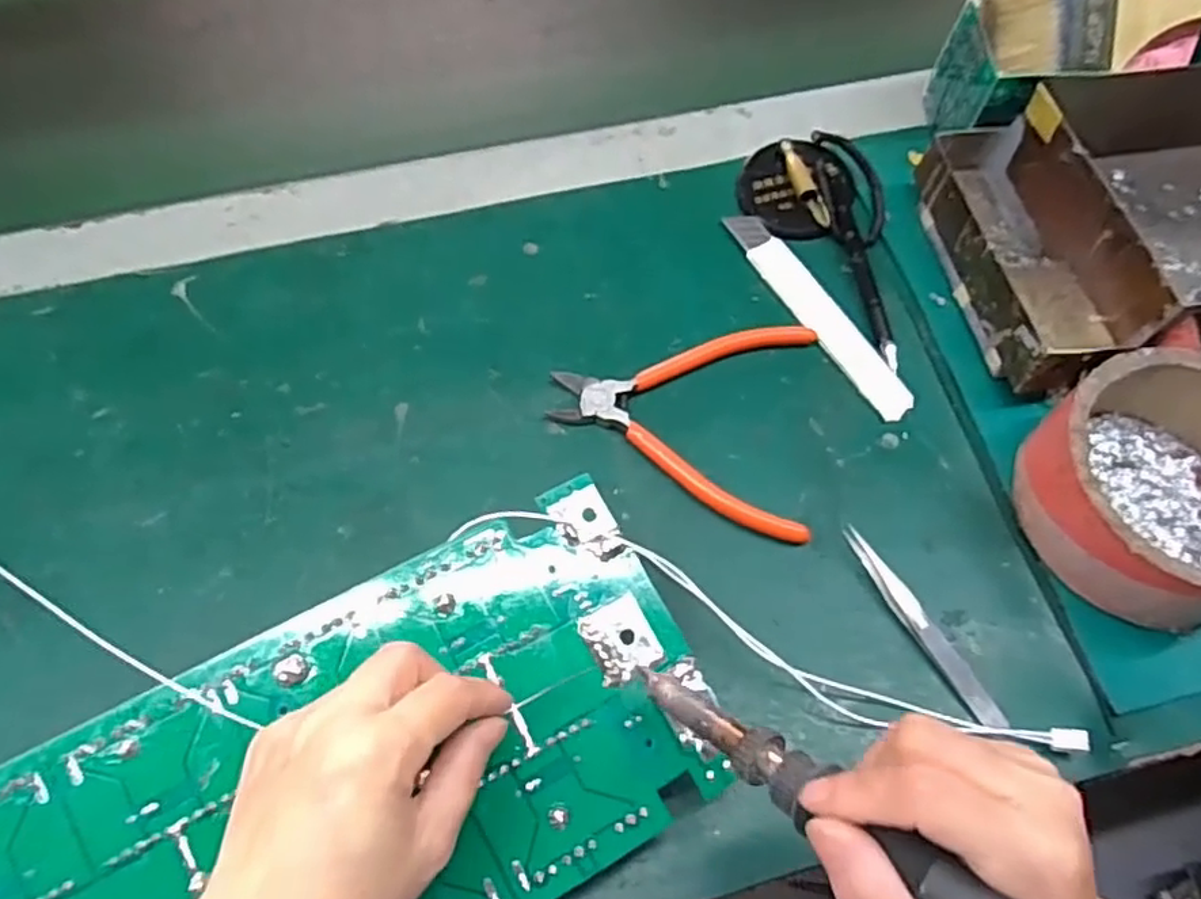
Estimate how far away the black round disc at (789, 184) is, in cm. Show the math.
Opposite edges: (735, 193), (858, 193)
Real span across the line of sight ≈ 7.3 cm
Span in the image = 858 - 735 = 123 px
Focal length ≈ 780 px
Depth = focal length * real span / span in the image = 780 * 7.3 / 123 = 46.3 cm
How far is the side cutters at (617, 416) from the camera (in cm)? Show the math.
Opposite edges: (553, 372), (810, 540)
Real span across the line of sight ≈ 16.1 cm
Span in the image = sqrt((810 - 553)^2 + (540 - 372)^2) = 307 px
Depth = focal length * real span / span in the image = 780 * 16.1 / 307 = 40.9 cm
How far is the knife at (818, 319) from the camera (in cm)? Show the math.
Opposite edges: (735, 216), (905, 415)
Real span across the line of sight ≈ 14.8 cm
Span in the image = sqrt((905 - 735)^2 + (415 - 216)^2) = 262 px
Depth = focal length * real span / span in the image = 780 * 14.8 / 262 = 44.1 cm
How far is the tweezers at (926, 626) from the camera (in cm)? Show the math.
Opposite edges: (847, 527), (1002, 729)
Real span across the line of sight ≈ 12.0 cm
Span in the image = sqrt((1002 - 847)^2 + (729 - 527)^2) = 255 px
Depth = focal length * real span / span in the image = 780 * 12.0 / 255 = 36.7 cm
